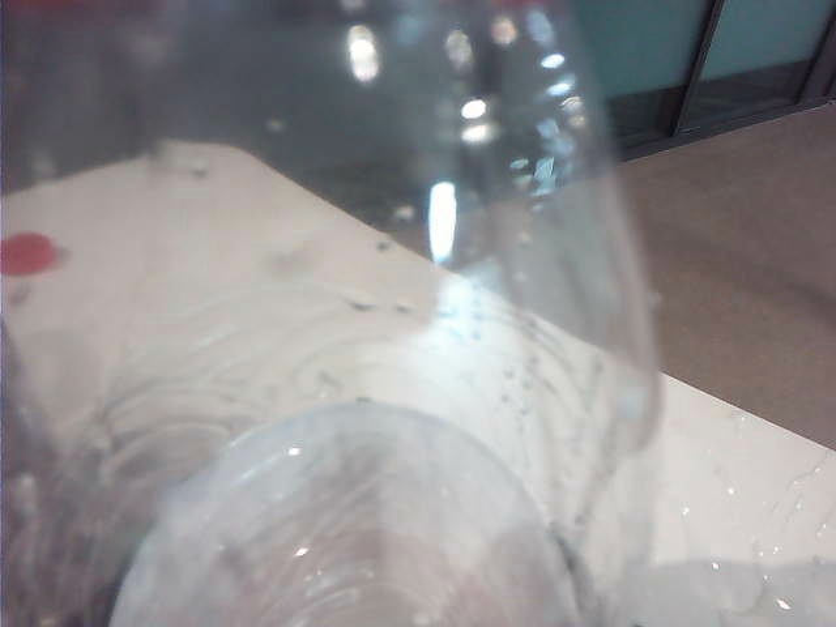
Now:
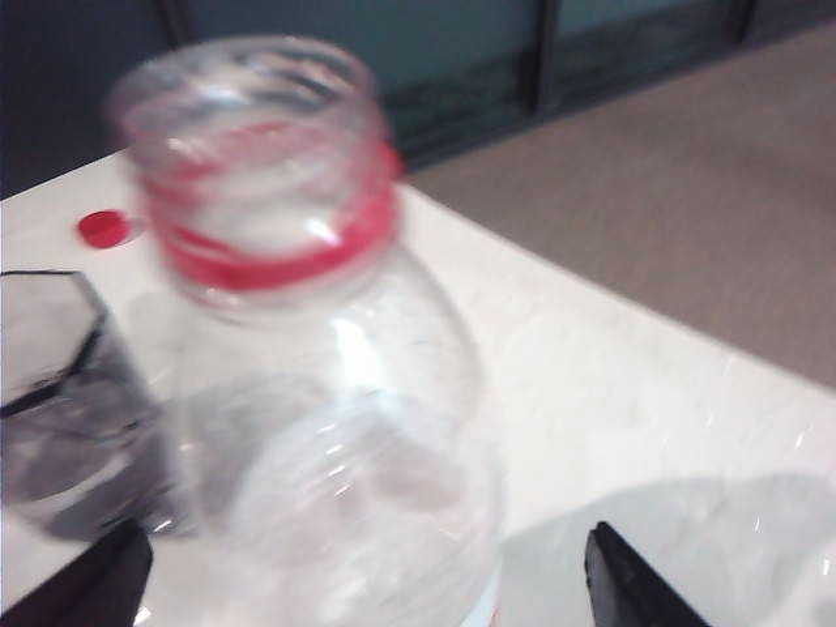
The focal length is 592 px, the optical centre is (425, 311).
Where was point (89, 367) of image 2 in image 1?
out of view
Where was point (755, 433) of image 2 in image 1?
[780, 503]
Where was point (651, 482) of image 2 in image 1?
[674, 562]
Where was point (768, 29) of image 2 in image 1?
[691, 133]
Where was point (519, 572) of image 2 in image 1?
out of view
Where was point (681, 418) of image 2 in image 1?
[697, 485]
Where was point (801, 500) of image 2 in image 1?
out of view
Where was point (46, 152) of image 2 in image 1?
out of view
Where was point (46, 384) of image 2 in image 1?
out of view
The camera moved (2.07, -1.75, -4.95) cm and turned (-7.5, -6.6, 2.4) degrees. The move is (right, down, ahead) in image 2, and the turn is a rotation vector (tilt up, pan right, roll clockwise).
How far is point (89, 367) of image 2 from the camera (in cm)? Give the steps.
Same point in image 1: out of view, so can't triangulate
Depth by eye ≈ 20.9 cm
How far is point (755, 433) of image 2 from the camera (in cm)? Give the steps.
Same point in image 1: (780, 503)
Lens distortion: small
With the camera's turn undone = (780, 503) rotated by (7.5, 6.6, -2.4) degrees = (873, 415)
Disparity in x = 873 − 755 = 118 px
Pixels from centre = 873 − 425 = 448 px
Depth = (focal length × move right − pixels from centre × move ahead) ÷ disparity = (592 × 2.07 − 448 × (-4.95)) ÷ 118 = (1225.44 − (-2217.6)) ÷ 118 = 3443.04 ÷ 118 = 29.2 cm
